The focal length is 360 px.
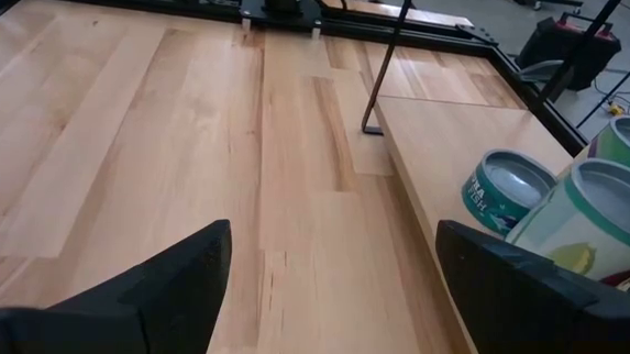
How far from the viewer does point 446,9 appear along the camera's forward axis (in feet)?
10.471

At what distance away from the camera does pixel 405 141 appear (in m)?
0.333

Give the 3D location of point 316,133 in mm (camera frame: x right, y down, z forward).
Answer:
(1, -47, 390)

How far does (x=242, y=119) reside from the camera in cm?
38.2

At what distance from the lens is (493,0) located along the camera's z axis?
3.681m

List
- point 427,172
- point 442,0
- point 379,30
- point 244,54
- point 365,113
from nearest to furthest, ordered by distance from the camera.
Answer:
point 427,172 < point 365,113 < point 244,54 < point 379,30 < point 442,0

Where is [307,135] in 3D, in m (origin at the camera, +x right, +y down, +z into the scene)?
(-0.008, -0.044, 0.384)

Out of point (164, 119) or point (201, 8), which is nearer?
point (164, 119)

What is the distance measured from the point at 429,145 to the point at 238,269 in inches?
7.99

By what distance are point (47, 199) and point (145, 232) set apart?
8.3 centimetres

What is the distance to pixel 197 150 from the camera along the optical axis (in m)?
0.338

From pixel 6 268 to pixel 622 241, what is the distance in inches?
14.14

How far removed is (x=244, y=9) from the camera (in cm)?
52.1

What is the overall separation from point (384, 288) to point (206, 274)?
0.215 m

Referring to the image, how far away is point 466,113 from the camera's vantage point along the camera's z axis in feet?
1.267

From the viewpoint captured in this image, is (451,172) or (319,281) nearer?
(319,281)

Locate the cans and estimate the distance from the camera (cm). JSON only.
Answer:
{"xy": [507, 191], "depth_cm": 26.3}

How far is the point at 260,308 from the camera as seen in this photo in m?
0.245
